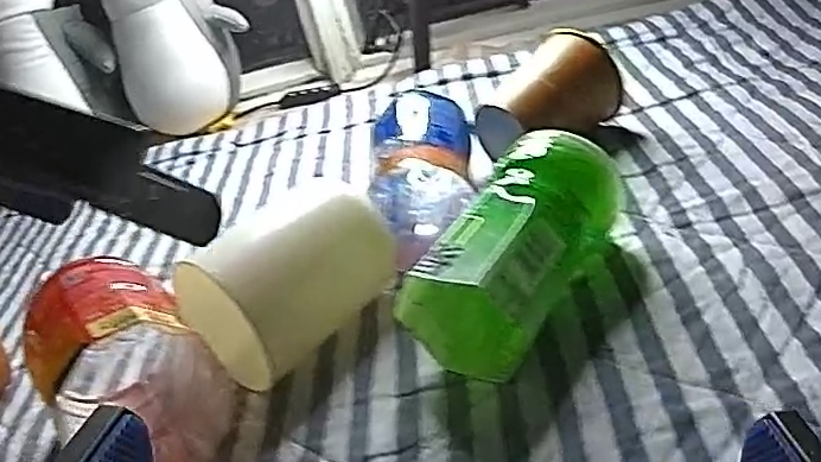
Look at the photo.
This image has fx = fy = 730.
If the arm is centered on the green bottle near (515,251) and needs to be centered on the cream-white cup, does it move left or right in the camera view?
left
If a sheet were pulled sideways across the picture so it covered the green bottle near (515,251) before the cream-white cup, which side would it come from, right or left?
right
